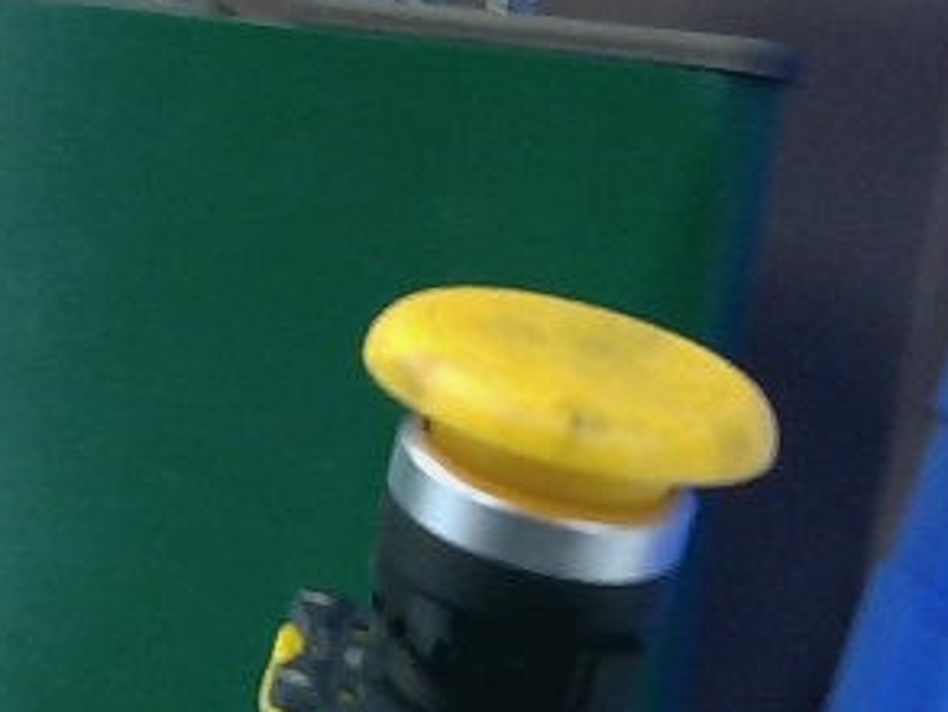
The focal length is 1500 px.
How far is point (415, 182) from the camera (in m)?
0.23
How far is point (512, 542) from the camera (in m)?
0.14
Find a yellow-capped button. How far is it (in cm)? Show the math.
Pixel: (571, 409)
Endpoints: (368, 359), (770, 460)
Size in the image = √((770 − 368)² + (460 − 359)²) = 414 px
Actual size ≈ 4.1 cm
Depth = focal length × actual size ÷ size in the image = 1500 × 4.1 ÷ 414 = 14.9 cm
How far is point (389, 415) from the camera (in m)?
0.24
